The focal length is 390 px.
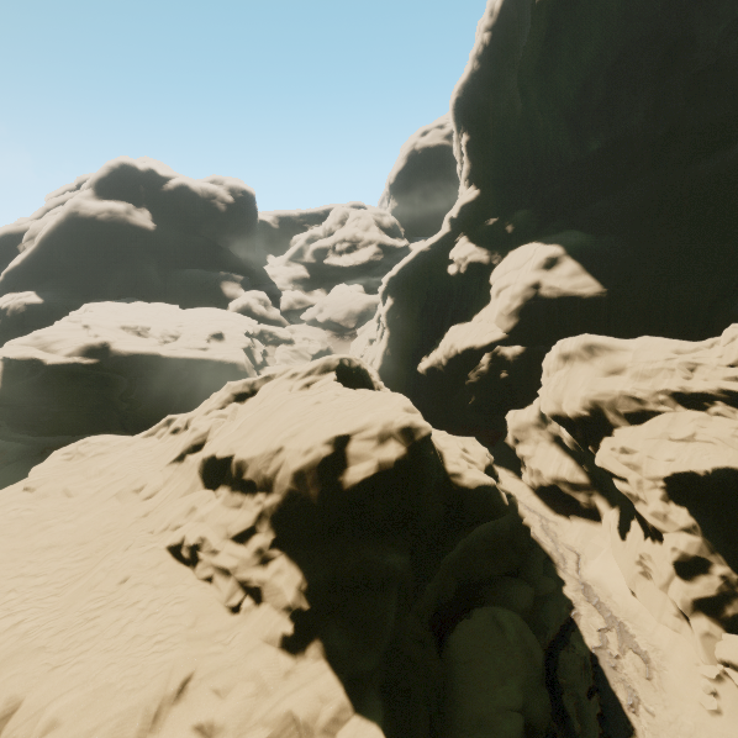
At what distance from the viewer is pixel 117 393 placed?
137ft

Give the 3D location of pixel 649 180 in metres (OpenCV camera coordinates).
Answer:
(23.29, -15.63, 33.21)

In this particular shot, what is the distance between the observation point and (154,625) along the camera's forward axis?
10.2m

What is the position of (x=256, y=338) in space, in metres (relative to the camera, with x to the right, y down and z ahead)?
(-16.86, -4.48, 58.48)

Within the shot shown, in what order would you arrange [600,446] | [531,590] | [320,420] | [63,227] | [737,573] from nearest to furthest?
[320,420] < [737,573] < [531,590] < [600,446] < [63,227]

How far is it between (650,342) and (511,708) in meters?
19.6

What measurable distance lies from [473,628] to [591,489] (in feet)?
44.7

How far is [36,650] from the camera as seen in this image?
32.4ft

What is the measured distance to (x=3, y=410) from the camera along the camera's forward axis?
3893 centimetres

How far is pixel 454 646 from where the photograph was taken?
1431 centimetres

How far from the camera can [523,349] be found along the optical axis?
32.2 metres

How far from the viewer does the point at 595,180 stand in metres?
36.9

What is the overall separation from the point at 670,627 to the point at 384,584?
13350mm

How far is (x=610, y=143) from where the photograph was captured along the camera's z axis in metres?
36.6

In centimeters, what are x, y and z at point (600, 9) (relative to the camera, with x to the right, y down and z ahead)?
(1797, -2797, 3103)

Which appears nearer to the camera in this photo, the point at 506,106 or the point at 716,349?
the point at 716,349

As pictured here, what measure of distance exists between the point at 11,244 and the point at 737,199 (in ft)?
348

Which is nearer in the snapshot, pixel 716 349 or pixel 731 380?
pixel 731 380

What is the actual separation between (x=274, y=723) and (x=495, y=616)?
10.2m

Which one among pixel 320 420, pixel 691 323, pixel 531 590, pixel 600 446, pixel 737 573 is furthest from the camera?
pixel 691 323

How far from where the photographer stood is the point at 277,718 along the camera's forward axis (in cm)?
873

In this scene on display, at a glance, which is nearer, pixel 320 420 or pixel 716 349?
pixel 320 420

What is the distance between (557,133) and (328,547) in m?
43.0
